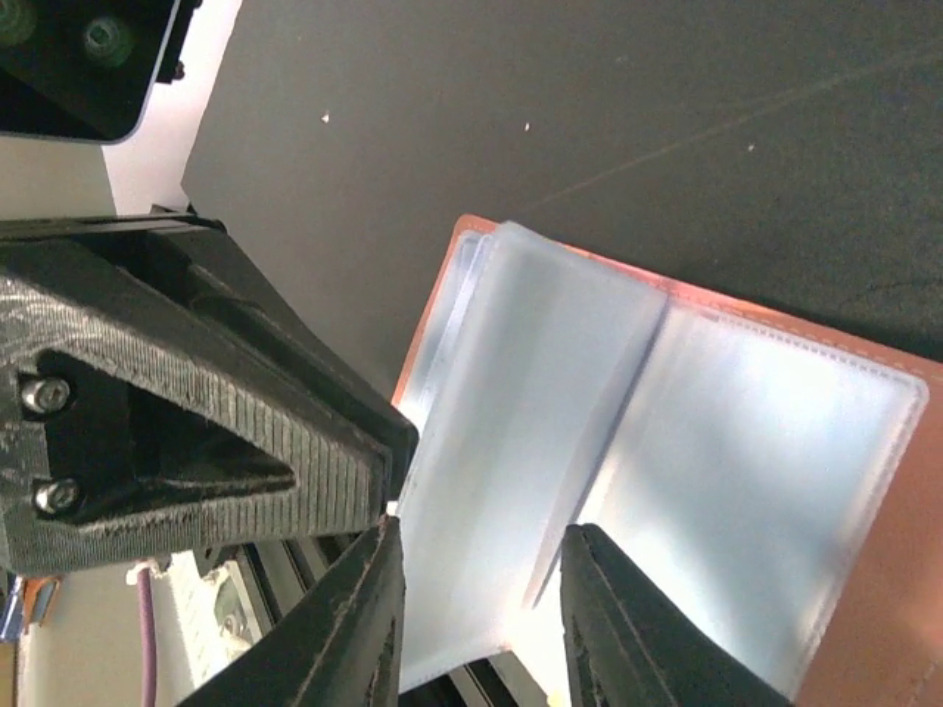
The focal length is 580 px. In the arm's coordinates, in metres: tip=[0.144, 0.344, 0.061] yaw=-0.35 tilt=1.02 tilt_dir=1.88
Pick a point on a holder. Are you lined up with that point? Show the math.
Holder: pixel (766, 472)
Spot straight below the gripper: (649, 546)
Error right in the image ~ 0.029 m
Error up in the image ~ 0.015 m
Image right, in the arm's axes = (cos(yaw), sin(yaw)) = (cos(-0.35), sin(-0.35)) = (0.939, -0.343)
Image up, in the arm's axes = (-sin(yaw), cos(yaw)) = (0.343, 0.939)
Move = error right * image right + error up * image up = 0.029 * (0.939, -0.343) + 0.015 * (0.343, 0.939) = (0.032, 0.004) m
Goal = tip + move = (0.144, 0.344) + (0.032, 0.004) = (0.176, 0.348) m
Distance to move = sqrt(0.032**2 + 0.004**2) = 0.032 m
Lined up (within 0.02 m)? 0.032 >= 0.02, so no
